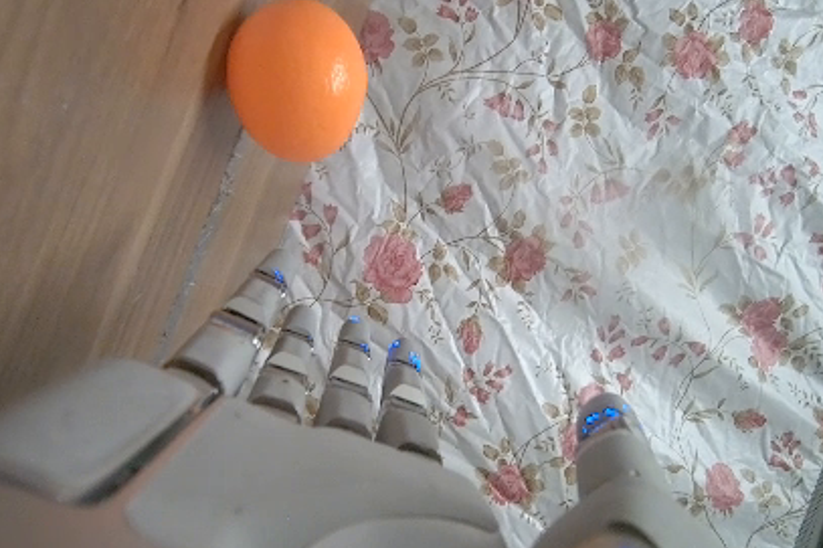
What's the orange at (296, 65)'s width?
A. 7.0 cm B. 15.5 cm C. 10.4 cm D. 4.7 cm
A
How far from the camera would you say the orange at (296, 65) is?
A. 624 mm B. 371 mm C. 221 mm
C
